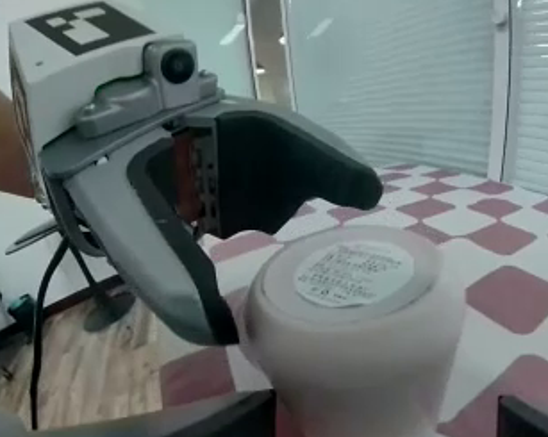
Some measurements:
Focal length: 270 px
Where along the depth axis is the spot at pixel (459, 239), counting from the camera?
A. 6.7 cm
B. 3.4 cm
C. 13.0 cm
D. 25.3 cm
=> D.
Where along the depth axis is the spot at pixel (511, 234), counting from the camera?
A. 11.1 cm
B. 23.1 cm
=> B.
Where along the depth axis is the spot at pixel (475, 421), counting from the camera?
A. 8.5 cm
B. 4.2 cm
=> A.
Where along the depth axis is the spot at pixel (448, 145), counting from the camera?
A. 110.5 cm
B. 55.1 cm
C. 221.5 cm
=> B.
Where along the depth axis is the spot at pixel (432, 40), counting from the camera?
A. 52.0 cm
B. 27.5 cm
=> A.
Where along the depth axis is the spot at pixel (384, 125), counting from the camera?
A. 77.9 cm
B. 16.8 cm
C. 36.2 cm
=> A.
